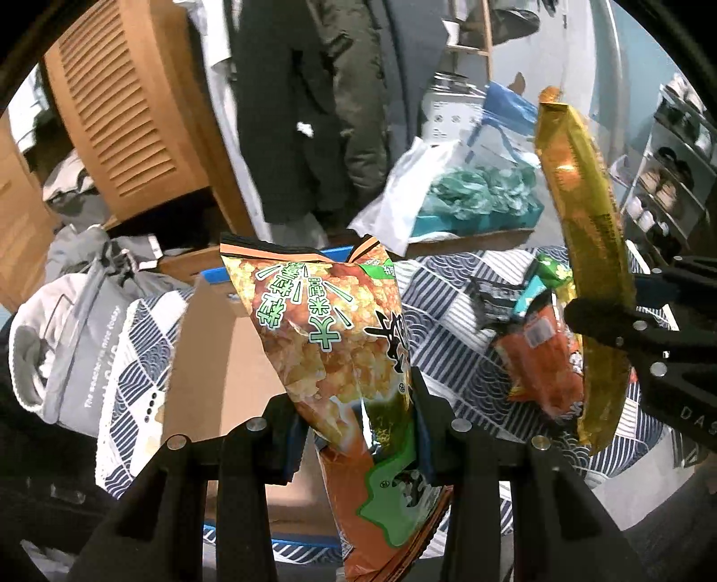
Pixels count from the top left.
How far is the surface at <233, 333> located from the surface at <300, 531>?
Somewhere around 30.1 centimetres.
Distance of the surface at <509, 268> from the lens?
Looks like 40.0 centimetres.
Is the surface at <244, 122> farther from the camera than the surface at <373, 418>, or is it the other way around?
Probably the surface at <244, 122>.
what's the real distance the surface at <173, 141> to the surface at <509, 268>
It comes to 75.7 centimetres.
